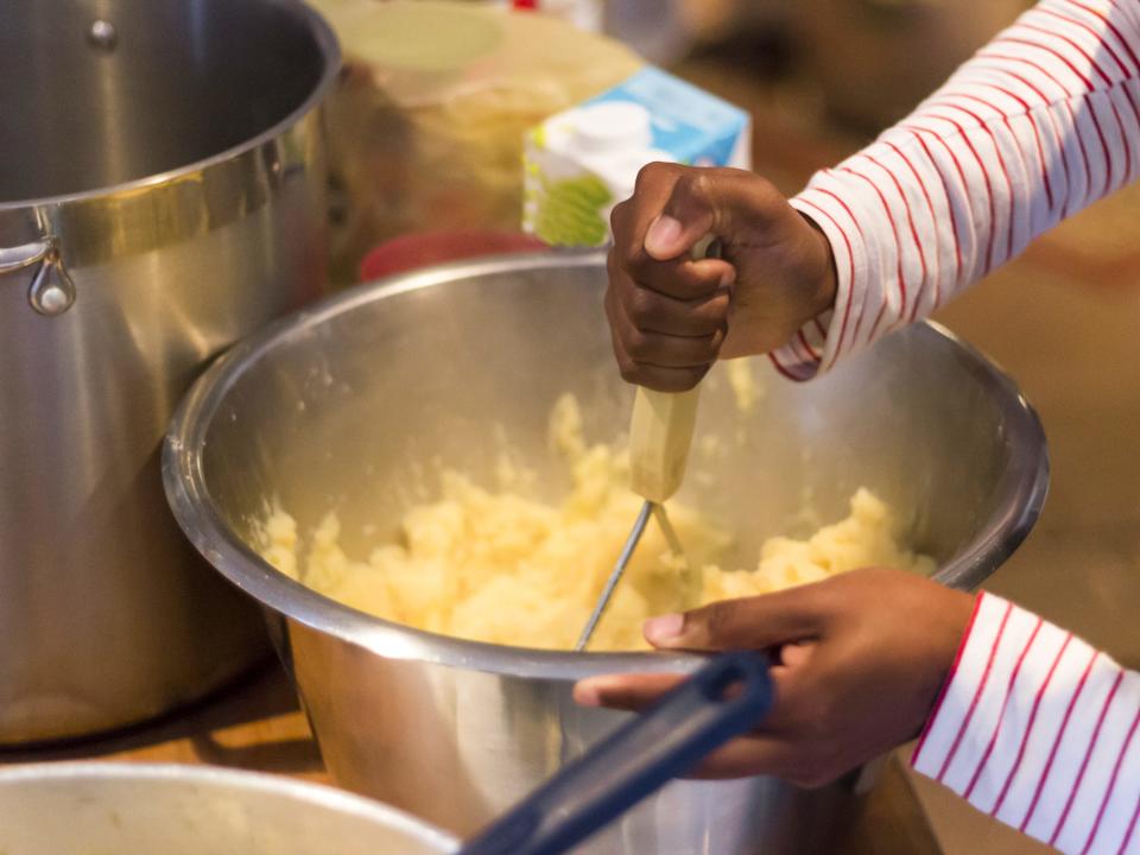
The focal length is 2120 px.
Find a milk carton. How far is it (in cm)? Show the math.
Location: (620, 149)
Edge pixels: (525, 201), (724, 101)
Size in pixels = sqrt((724 - 525)**2 + (201 - 101)**2) = 223 px
Real size ~ 12.3 cm
Distance = focal length * real size / size in pixels = 2120 * 12.3 / 223 = 116.9 cm
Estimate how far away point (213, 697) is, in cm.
104.0
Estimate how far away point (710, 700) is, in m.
0.686
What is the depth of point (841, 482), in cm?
105.6
